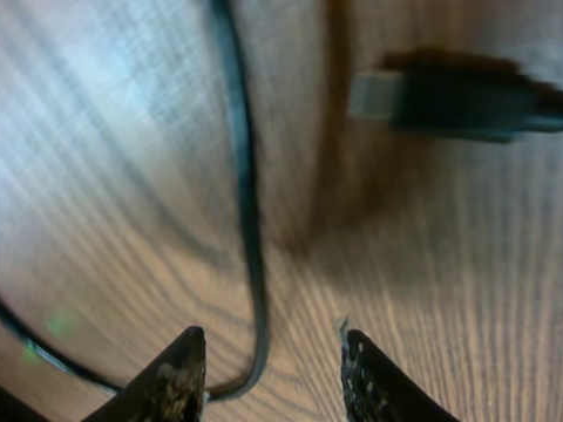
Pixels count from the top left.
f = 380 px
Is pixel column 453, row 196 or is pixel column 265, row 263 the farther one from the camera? pixel column 265, row 263
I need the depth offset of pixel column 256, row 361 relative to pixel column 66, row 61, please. ~63 mm
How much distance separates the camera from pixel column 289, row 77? ~76 mm
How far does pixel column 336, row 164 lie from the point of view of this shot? ~86 mm
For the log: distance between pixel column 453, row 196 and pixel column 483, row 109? ~23 mm
